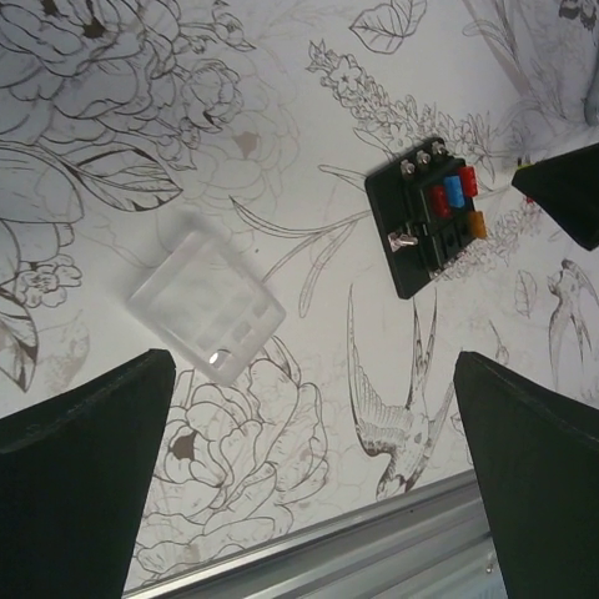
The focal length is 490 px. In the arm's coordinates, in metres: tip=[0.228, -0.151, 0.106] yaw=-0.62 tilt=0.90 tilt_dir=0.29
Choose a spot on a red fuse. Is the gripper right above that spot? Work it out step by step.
Red fuse: pixel (438, 200)
Going straight down, the gripper lands at: (179, 306)
Error right in the image: about 0.153 m
Error up in the image: about 0.047 m
Image right, in the arm's axes = (cos(yaw), sin(yaw)) = (cos(-0.62), sin(-0.62)) = (0.814, -0.581)
Image up, in the arm's axes = (-sin(yaw), cos(yaw)) = (0.581, 0.814)
Move = error right * image right + error up * image up = 0.153 * (0.814, -0.581) + 0.047 * (0.581, 0.814) = (0.152, -0.051) m
New position = tip + move = (0.228, -0.151) + (0.152, -0.051) = (0.380, -0.202) m
Length of the move = sqrt(0.152^2 + (-0.051)^2) = 0.160 m
Lined up (within 0.02 m)? 0.160 >= 0.02, so no
